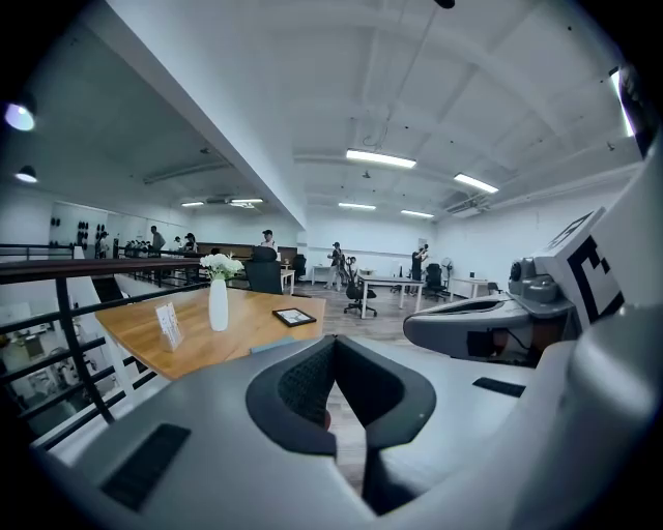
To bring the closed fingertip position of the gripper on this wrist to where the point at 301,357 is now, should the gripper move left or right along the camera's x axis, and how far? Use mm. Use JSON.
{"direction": "left", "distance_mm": 23}

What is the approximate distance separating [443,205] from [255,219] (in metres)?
7.305

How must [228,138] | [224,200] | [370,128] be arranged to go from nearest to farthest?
[228,138] < [370,128] < [224,200]

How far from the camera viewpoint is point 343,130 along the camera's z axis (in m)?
2.590

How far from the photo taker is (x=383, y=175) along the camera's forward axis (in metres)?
3.911

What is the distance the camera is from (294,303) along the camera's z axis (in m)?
1.036

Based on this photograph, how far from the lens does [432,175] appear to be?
345.1cm

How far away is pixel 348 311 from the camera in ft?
10.656

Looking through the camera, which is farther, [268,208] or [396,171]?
[268,208]

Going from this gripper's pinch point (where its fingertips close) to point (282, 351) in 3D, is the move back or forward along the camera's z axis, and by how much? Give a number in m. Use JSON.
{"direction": "back", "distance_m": 0.032}

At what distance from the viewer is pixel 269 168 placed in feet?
7.413

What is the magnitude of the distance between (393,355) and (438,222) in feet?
25.274

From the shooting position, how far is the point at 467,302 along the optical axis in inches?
5.38

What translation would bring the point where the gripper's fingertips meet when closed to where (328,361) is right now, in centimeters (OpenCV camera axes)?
(-1.0, 1.3, -1.6)

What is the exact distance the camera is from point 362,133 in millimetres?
2613

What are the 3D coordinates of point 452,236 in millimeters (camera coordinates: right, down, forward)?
(4685, -1002, 5132)

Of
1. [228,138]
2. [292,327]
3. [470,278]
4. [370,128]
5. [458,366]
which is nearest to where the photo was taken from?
[458,366]

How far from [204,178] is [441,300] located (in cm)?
831.0

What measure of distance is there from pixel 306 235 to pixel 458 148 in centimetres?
537.0

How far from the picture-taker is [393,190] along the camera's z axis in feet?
15.350

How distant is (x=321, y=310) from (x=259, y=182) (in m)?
2.197

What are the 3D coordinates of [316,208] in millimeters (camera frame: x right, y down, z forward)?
(-584, -2125, 5950)

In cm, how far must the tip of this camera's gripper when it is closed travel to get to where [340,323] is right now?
266.0

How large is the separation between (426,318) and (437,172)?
4995 millimetres

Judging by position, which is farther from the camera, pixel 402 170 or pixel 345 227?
pixel 345 227

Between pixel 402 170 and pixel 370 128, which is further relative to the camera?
pixel 402 170

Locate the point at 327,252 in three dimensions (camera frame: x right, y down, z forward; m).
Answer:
(-0.131, -0.392, 5.911)
